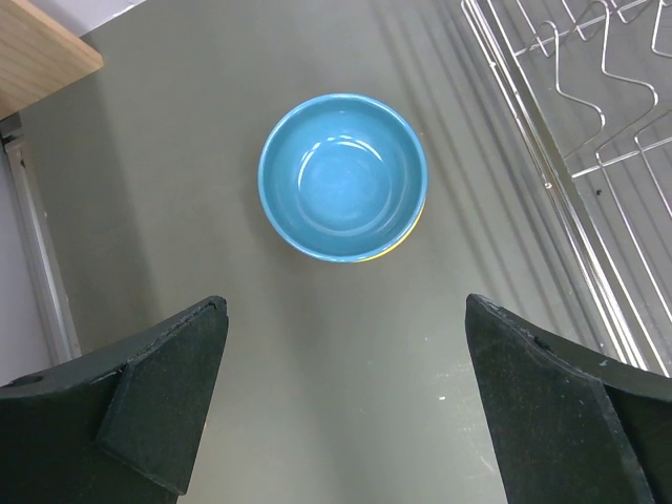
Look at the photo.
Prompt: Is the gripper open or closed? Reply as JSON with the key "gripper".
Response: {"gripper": "open"}

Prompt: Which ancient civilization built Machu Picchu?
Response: Machu Picchu was built by the Inca civilization.

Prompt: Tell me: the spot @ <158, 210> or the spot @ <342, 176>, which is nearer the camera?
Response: the spot @ <342, 176>

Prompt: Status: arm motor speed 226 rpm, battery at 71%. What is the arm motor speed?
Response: 226 rpm

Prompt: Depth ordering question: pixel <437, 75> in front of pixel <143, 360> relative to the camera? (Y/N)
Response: N

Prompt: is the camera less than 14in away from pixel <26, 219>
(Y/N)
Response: N

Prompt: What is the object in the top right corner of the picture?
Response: A metal wire rack

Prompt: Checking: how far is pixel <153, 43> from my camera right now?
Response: 16.6in

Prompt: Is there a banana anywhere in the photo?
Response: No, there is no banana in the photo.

